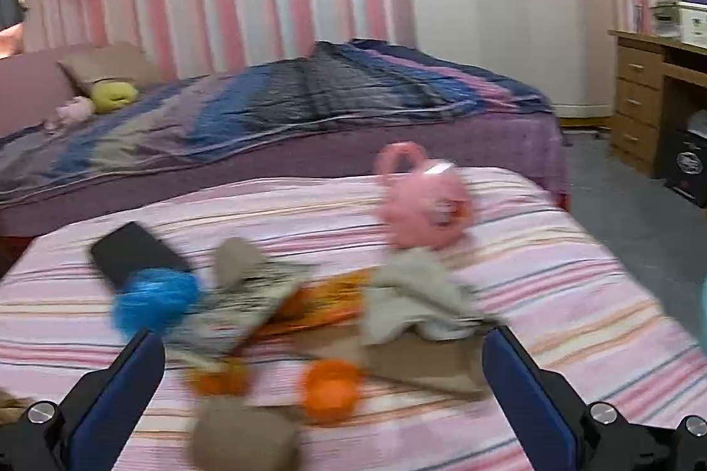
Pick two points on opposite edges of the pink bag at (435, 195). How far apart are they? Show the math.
True size ≈ 8.1 cm
Edge pixels: (381, 197), (470, 194)
Apparent size = √((470 - 381)² + (197 - 194)²) = 89 px
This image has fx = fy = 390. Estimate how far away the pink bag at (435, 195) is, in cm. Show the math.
Depth = focal length × true size / apparent size = 390 × 8.1 / 89 = 35.5 cm
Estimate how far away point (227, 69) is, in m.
2.63
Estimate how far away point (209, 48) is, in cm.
254.7
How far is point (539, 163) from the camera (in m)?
0.89
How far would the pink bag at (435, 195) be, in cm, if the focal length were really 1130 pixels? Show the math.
Depth = focal length × true size / apparent size = 1130 × 8.1 / 89 = 102.8 cm
